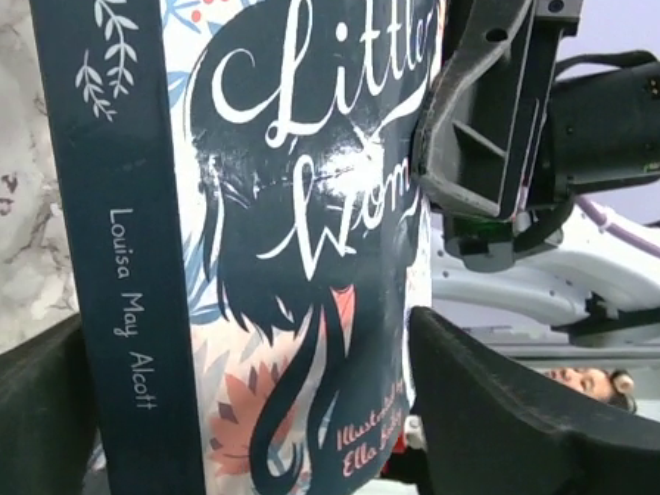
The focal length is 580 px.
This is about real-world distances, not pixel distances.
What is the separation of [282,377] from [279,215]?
3.7 centimetres

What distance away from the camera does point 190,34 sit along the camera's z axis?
91mm

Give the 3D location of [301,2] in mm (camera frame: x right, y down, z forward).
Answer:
(-6, -48, 112)

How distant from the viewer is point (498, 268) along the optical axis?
38.0cm

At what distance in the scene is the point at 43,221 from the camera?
0.891 feet

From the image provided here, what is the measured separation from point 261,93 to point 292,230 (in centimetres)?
2.9

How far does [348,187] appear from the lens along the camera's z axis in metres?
0.135

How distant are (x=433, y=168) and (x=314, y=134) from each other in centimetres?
6.3

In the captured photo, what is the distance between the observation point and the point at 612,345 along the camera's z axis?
0.561 m

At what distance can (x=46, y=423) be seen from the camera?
0.099m

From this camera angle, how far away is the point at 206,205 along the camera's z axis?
0.329 feet

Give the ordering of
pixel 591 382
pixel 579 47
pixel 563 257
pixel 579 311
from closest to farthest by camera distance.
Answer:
1. pixel 563 257
2. pixel 579 311
3. pixel 579 47
4. pixel 591 382

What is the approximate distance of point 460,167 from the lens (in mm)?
212

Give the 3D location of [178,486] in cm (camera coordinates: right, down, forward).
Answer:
(-3.0, 4.7, 11.0)

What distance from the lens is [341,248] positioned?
0.447 ft

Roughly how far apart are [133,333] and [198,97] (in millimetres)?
43

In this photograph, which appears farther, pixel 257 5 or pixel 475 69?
pixel 475 69

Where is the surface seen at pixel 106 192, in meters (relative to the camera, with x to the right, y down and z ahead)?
(-0.038, -0.009, 0.094)

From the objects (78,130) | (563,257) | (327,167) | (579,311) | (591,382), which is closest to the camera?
(78,130)

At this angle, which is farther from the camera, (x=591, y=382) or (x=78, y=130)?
(x=591, y=382)

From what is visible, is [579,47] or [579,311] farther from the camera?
[579,47]

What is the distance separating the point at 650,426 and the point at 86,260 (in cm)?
8.8

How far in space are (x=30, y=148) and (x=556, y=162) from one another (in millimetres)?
258
